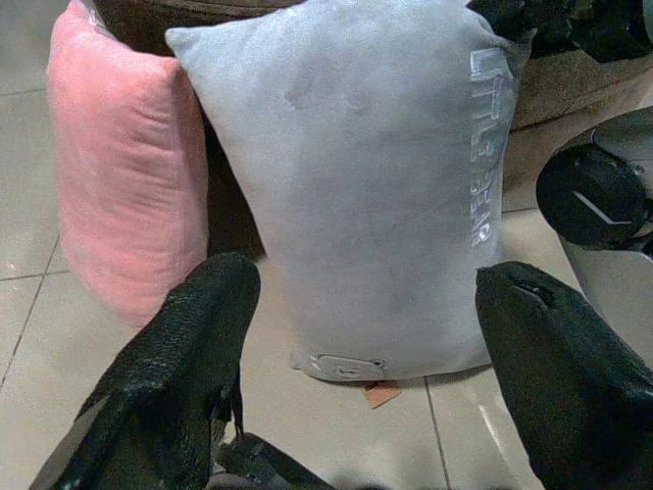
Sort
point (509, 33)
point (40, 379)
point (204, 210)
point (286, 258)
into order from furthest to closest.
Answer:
point (40, 379), point (204, 210), point (286, 258), point (509, 33)

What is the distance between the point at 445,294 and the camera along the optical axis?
15.17 inches

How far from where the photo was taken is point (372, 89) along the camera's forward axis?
281mm

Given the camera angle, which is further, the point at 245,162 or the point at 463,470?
the point at 463,470

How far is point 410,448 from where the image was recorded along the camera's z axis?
50.6cm

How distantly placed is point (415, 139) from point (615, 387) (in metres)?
0.250

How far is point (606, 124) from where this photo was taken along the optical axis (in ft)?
1.071

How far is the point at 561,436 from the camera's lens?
0.070 meters

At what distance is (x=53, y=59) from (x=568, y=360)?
55.2 centimetres

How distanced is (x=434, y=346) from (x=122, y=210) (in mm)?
374

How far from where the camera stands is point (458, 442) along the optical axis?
0.507 meters

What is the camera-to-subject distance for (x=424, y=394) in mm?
542

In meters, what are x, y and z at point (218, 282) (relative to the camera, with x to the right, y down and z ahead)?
(-0.022, 0.007, 0.081)

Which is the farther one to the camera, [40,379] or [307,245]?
[40,379]

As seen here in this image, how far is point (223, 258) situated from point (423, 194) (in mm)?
242

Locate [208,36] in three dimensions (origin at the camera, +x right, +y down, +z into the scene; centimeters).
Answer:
(-9.5, -16.2, 31.8)

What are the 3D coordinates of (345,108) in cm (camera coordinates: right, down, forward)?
(0.9, -9.6, 29.0)

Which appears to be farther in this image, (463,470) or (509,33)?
(463,470)

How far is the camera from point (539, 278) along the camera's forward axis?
8.4cm

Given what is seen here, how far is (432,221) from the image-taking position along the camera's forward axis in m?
0.329

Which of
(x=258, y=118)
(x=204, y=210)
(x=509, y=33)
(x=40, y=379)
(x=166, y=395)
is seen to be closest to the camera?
(x=166, y=395)

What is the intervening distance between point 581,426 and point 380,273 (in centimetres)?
30.2

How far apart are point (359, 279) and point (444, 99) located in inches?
6.69
